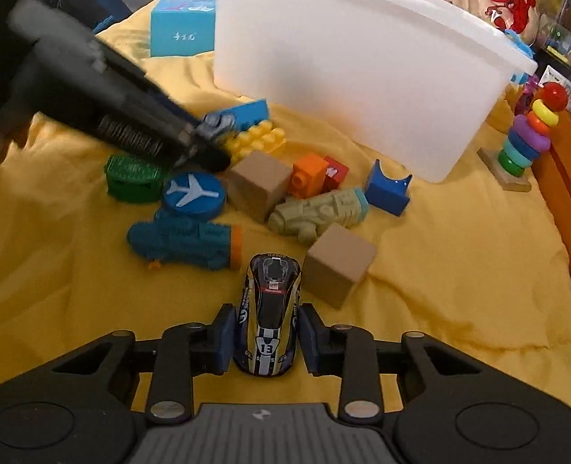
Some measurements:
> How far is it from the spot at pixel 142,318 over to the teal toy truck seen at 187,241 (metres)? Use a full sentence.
Taking depth into account, the spot at pixel 142,318 and the teal toy truck seen at 187,241 are 0.047 meters apart.
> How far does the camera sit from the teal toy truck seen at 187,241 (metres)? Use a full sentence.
In camera coordinates, the teal toy truck seen at 187,241 has a depth of 0.170 meters.
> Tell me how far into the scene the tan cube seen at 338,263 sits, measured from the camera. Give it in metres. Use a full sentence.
From where the picture was taken, the tan cube seen at 338,263 is about 0.165 meters away.
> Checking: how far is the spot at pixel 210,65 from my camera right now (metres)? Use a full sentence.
Measured from the camera, the spot at pixel 210,65 is 0.319 meters away.
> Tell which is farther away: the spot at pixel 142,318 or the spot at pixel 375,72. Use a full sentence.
Between the spot at pixel 142,318 and the spot at pixel 375,72, the more distant from the lens is the spot at pixel 375,72.
